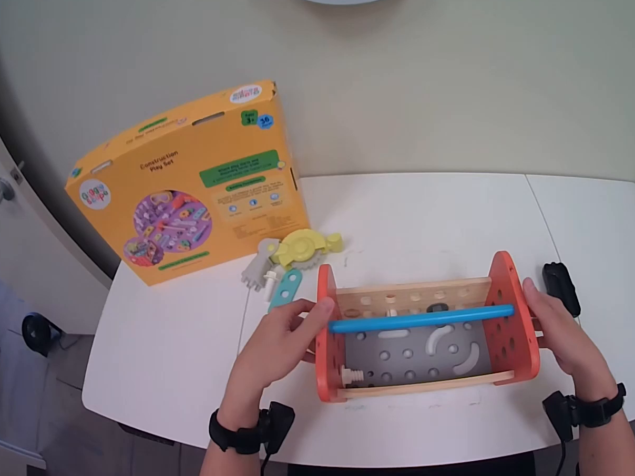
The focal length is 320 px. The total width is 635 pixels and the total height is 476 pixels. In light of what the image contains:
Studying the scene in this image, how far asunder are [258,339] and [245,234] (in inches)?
11.97

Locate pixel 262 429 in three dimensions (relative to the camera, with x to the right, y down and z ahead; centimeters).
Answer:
(-7.8, 22.8, 34.2)

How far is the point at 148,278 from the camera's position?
643mm

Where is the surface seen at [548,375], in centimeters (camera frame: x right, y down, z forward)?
(35.0, 21.6, 37.4)

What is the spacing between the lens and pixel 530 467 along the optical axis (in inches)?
17.00

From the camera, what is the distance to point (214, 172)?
506 mm

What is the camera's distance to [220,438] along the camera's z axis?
0.31 m

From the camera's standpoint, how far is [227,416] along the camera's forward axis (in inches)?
12.33

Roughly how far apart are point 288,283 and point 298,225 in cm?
11.0

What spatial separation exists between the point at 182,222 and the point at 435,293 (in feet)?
1.48

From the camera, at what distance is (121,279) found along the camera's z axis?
2.243ft

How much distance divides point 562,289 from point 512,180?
305 mm

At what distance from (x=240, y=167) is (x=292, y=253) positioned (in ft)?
0.61

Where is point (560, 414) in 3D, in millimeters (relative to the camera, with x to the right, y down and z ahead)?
(288, 220, 269)

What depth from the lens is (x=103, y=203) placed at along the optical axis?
1.583 feet

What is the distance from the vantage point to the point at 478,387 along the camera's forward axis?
399 millimetres

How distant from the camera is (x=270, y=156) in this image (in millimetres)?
498

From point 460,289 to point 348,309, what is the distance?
0.17 m
